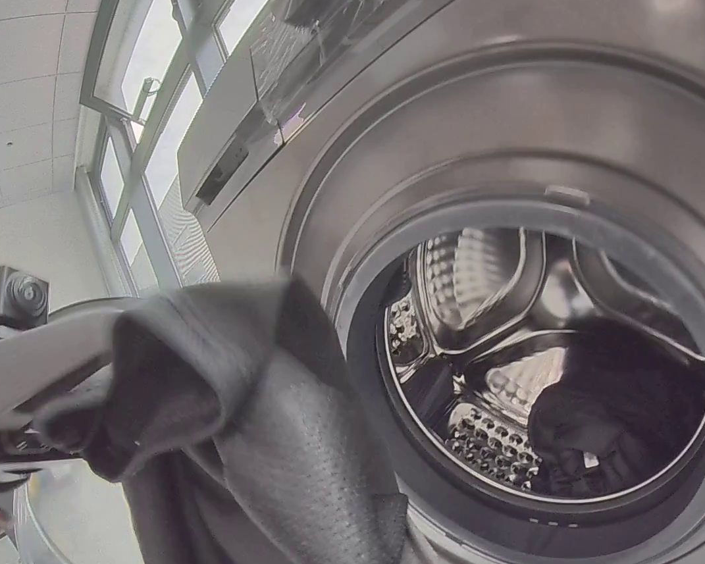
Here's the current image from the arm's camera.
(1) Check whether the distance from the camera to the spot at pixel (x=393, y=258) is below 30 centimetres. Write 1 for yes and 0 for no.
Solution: 1
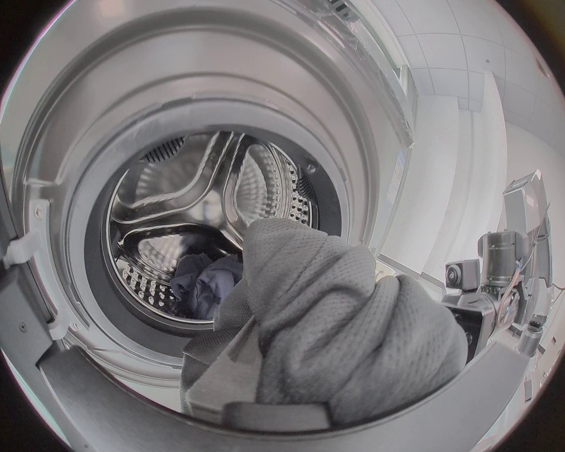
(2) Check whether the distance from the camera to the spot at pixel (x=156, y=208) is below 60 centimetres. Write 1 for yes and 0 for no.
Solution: 1
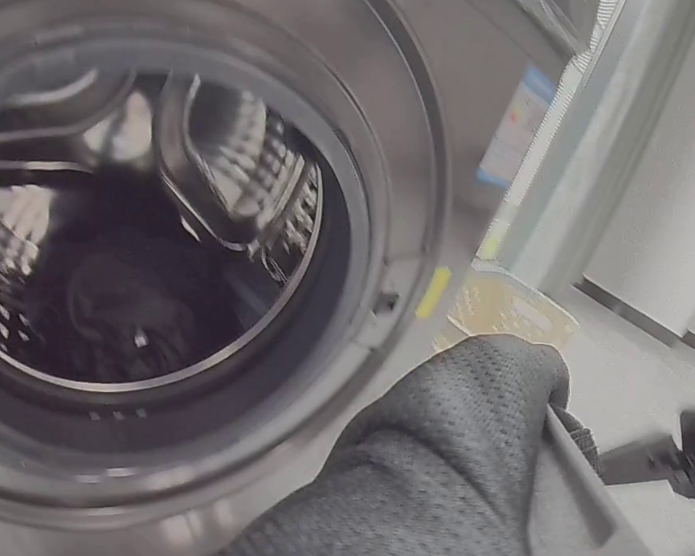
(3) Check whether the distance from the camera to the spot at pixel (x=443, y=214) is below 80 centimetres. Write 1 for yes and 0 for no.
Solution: 1
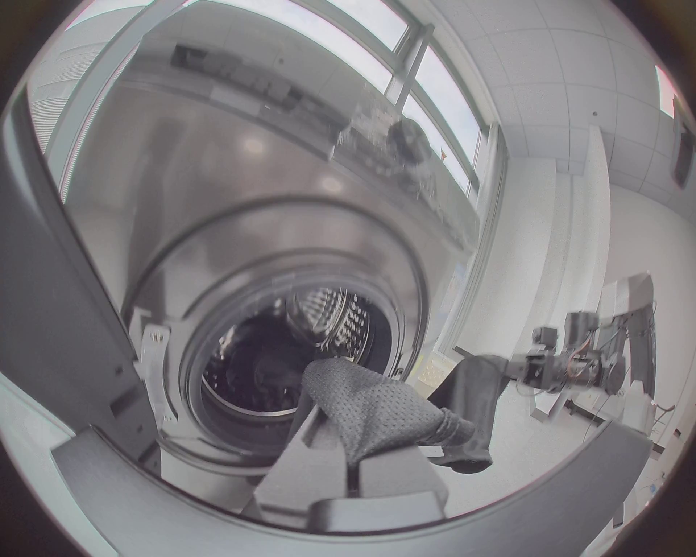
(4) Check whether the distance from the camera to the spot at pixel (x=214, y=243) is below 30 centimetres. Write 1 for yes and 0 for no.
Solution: 1
